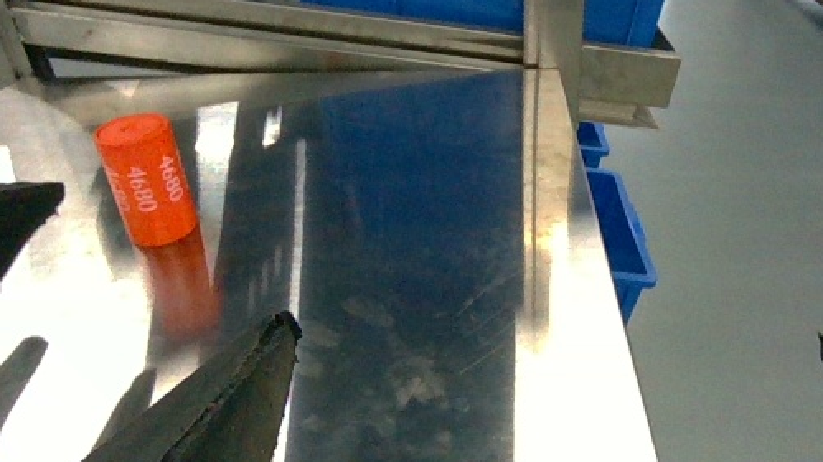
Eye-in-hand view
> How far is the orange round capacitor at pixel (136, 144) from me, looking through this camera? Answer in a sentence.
It's about 42.3cm away.
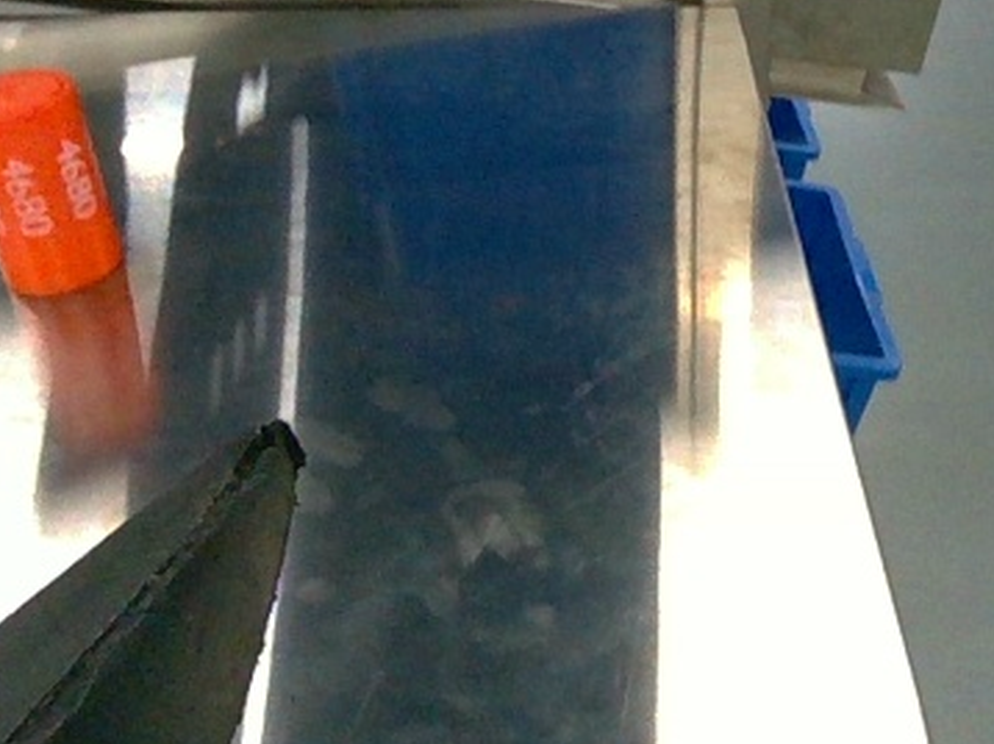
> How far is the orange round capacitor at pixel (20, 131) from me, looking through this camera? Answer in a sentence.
It's about 42.0cm away.
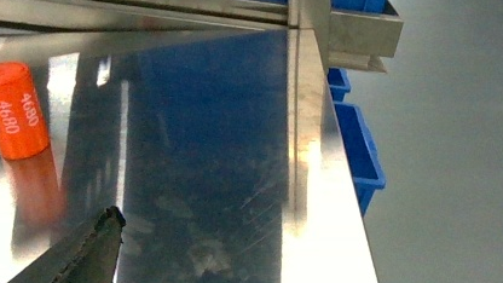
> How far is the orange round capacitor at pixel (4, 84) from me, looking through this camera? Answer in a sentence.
It's about 42.4cm away.
